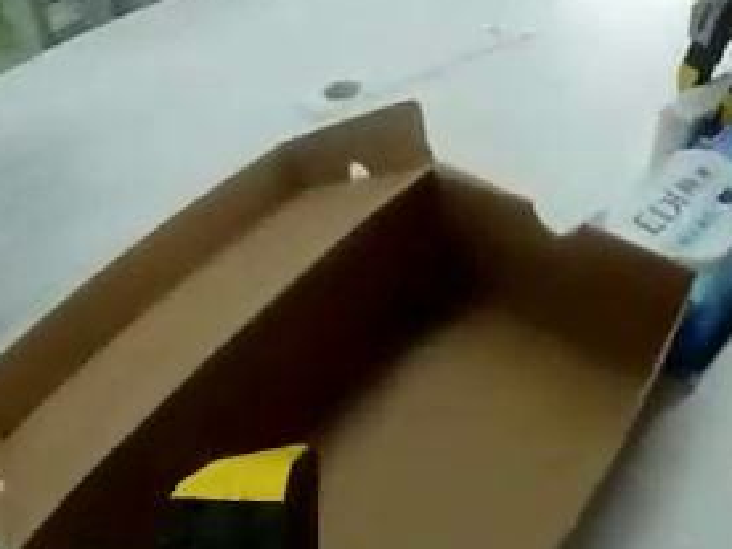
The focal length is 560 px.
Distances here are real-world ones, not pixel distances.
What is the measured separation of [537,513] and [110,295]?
0.930 ft

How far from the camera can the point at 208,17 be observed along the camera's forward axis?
2.588 feet

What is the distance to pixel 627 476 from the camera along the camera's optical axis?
9.77 inches

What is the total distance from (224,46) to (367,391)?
0.553 meters

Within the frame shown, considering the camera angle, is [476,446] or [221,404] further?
[476,446]

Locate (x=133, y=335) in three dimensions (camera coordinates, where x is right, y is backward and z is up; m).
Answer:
(-0.152, -0.342, -0.041)

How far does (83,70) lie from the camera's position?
73.3 cm

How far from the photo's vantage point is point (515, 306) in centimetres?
32.1

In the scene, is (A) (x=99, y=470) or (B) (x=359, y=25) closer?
(A) (x=99, y=470)

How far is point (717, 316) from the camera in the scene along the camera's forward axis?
265mm

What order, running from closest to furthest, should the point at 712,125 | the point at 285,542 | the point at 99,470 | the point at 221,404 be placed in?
1. the point at 285,542
2. the point at 99,470
3. the point at 221,404
4. the point at 712,125

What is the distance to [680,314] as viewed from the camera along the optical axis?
230mm

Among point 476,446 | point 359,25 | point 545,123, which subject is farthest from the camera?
point 359,25

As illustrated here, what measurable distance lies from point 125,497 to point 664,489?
0.252 m

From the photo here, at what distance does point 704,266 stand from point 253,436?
249mm

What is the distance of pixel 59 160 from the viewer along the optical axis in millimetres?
552

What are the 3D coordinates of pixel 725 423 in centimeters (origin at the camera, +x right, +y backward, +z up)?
(18.8, -25.2, -8.7)

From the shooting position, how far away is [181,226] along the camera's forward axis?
1.222ft

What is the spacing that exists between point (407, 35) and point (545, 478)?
54.0cm

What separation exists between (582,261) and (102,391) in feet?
0.876

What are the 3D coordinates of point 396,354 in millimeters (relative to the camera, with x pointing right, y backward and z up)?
(17, -324, -46)

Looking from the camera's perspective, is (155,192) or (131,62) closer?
(155,192)

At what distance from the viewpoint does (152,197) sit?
0.472m
